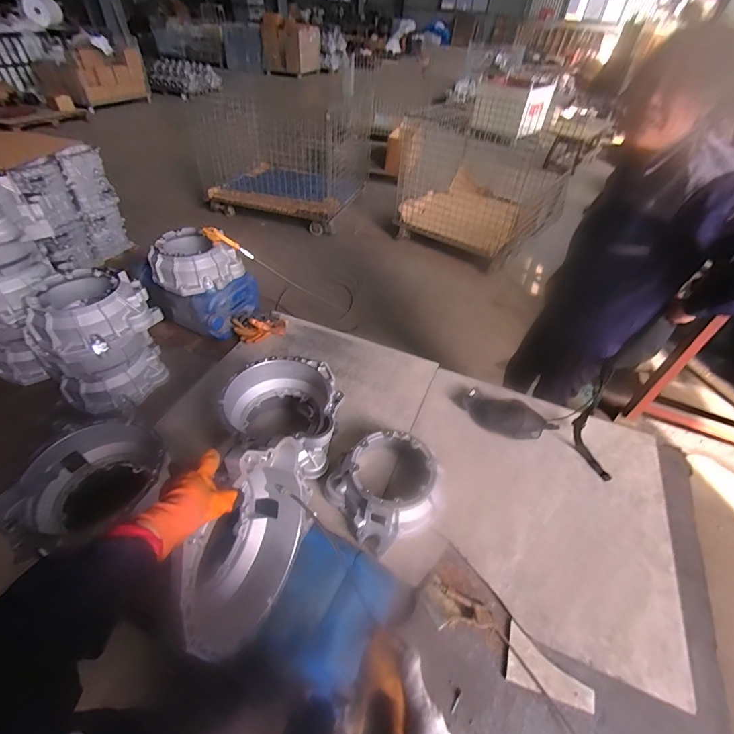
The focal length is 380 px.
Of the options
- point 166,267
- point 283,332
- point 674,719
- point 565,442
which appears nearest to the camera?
point 674,719

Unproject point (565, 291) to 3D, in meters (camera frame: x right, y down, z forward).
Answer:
(0.649, -0.247, 1.232)

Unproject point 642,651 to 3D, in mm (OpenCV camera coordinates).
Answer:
(677, 699, 916)

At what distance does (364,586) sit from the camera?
76.2cm

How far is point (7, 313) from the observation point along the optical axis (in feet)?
4.521

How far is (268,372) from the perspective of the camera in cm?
120.7

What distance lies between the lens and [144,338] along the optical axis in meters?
1.425

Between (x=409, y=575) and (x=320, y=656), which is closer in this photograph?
(x=320, y=656)

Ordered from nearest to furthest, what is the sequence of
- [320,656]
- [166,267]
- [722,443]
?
[320,656] → [166,267] → [722,443]

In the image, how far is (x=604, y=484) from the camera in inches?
48.21

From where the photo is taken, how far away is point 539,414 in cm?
137.3

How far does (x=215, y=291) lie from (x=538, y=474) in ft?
4.622

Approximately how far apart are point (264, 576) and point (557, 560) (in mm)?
808

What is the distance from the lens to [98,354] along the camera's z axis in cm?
124.5

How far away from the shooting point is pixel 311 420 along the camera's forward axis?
120.2 centimetres

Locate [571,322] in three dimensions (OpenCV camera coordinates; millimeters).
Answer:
(667, -144, 1231)

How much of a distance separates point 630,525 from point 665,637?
0.286m

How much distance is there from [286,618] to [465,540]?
0.566m

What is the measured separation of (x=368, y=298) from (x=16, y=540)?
2142 millimetres

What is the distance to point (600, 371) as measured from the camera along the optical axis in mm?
1247

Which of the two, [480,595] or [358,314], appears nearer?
[480,595]

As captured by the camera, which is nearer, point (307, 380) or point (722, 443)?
point (307, 380)

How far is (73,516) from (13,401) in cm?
86.6
